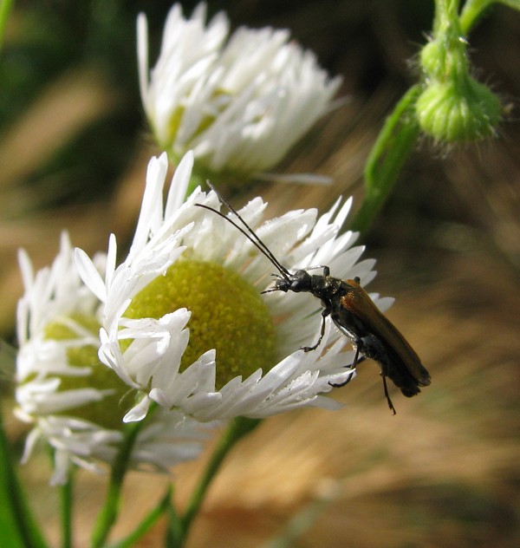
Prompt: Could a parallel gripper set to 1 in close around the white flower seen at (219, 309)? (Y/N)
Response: Y

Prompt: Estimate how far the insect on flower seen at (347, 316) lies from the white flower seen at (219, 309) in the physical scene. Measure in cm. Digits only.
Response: 0.7

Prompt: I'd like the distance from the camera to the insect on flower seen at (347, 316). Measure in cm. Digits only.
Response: 6.1

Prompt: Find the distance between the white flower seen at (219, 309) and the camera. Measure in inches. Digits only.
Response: 2.4

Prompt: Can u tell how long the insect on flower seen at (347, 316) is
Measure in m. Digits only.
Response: 0.016

